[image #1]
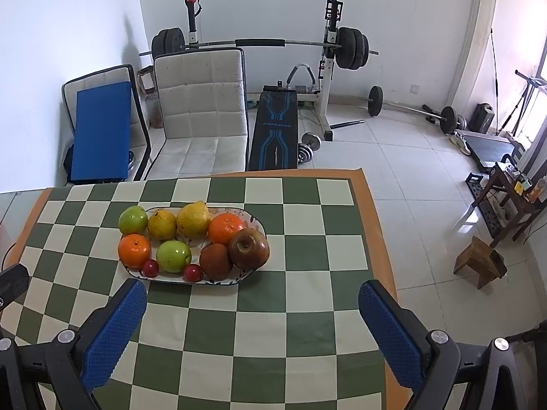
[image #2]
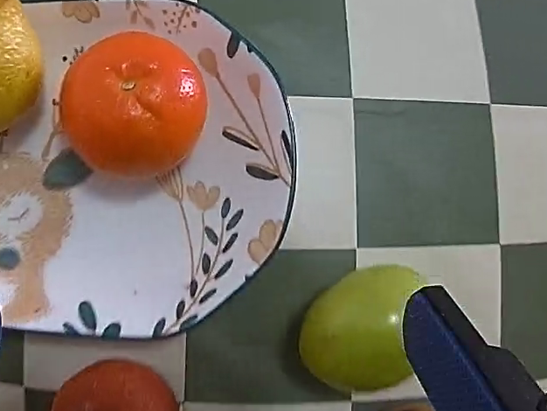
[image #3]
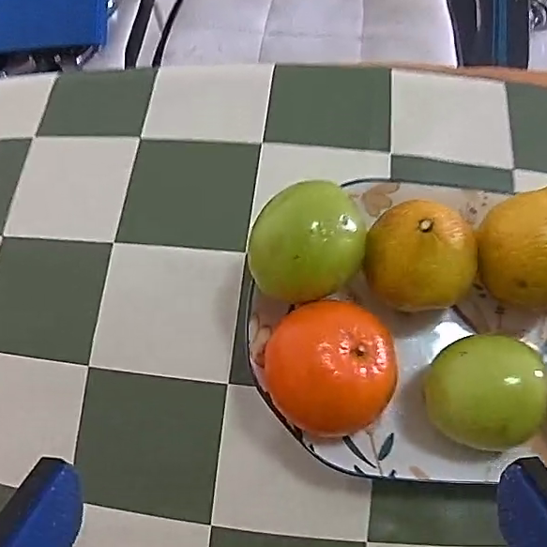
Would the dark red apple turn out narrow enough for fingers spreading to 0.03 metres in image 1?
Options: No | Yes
No

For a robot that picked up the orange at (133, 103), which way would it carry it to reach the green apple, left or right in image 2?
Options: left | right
right

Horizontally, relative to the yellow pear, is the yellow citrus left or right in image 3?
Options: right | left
left

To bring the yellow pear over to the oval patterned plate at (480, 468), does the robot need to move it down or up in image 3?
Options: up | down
down

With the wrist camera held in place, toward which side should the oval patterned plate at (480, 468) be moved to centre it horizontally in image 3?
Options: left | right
left

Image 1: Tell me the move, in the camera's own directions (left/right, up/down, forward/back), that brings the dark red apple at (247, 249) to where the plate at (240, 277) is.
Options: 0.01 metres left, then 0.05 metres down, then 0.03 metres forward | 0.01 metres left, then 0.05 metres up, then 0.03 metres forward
0.01 metres left, then 0.05 metres down, then 0.03 metres forward

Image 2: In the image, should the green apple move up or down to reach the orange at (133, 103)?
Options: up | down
up

